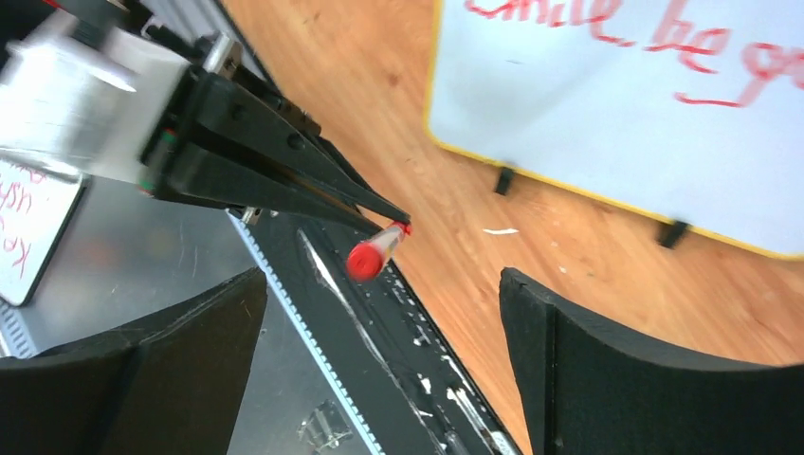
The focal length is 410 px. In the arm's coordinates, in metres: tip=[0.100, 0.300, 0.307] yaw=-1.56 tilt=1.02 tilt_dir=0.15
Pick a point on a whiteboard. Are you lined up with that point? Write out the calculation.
Whiteboard: pixel (629, 97)
Going straight down, the gripper lands at: (453, 282)
Offset right in the picture ≈ 0.144 m
Offset up in the picture ≈ 0.136 m
Picture right, in the arm's axes = (cos(yaw), sin(yaw)) = (cos(-1.56), sin(-1.56)) = (0.011, -1.000)
Picture up, in the arm's axes = (-sin(yaw), cos(yaw)) = (1.000, 0.011)
Move = offset right × picture right + offset up × picture up = 0.144 × (0.011, -1.000) + 0.136 × (1.000, 0.011) = (0.138, -0.143) m
Goal = tip + move = (0.100, 0.300) + (0.138, -0.143) = (0.238, 0.157) m
Distance to move = √(0.138² + (-0.143)²) = 0.199 m
Lined up (within 0.02 m)? 0.199 ≥ 0.02, so no
